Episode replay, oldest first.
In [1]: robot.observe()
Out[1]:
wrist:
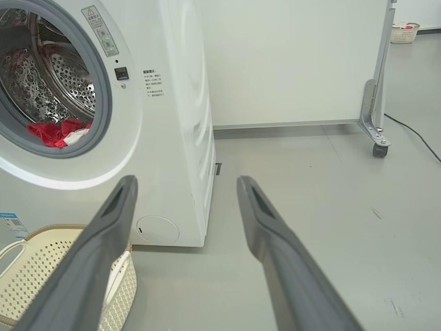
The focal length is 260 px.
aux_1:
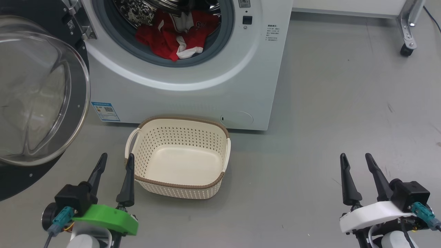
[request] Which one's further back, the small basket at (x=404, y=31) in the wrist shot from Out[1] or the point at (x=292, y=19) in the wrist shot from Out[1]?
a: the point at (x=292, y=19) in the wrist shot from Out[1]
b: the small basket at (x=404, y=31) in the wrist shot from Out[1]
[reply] b
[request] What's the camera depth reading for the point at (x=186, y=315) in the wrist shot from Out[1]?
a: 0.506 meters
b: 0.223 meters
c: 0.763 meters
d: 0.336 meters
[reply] a
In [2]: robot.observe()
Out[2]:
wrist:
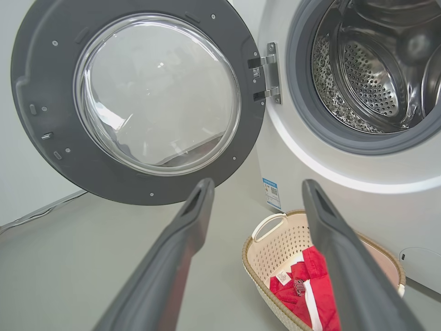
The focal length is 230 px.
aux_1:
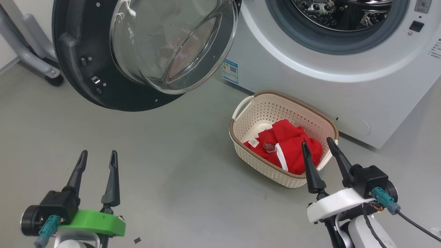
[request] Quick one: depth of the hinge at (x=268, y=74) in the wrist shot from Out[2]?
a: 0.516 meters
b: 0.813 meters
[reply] a
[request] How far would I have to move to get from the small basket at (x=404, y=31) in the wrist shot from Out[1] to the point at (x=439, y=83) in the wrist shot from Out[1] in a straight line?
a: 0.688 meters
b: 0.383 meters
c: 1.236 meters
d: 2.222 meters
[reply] c
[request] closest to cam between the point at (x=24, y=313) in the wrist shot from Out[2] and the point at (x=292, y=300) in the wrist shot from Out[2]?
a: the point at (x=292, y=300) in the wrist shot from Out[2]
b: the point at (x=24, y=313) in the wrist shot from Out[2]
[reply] a
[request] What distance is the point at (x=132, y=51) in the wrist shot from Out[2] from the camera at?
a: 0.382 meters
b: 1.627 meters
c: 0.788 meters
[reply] a
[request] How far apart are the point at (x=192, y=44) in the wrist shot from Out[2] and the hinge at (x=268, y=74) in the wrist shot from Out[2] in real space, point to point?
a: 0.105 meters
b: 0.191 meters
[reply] b
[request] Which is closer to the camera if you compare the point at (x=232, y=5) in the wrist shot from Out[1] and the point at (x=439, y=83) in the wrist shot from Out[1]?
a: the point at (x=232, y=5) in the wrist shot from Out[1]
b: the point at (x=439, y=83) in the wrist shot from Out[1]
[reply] a
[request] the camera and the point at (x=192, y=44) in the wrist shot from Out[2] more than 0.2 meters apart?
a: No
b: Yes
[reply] b
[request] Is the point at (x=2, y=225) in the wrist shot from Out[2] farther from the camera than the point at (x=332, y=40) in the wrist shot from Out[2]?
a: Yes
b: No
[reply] a
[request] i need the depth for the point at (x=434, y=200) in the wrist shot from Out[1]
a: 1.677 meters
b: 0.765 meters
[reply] b
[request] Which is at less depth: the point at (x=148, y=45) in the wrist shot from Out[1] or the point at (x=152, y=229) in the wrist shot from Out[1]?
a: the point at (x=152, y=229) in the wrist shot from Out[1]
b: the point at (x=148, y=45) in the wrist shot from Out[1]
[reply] b
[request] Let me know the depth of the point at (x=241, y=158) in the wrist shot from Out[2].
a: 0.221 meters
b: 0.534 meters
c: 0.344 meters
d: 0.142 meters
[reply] b
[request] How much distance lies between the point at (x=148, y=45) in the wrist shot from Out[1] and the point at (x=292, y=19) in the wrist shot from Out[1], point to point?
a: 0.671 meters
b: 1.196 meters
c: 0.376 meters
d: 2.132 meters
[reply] a
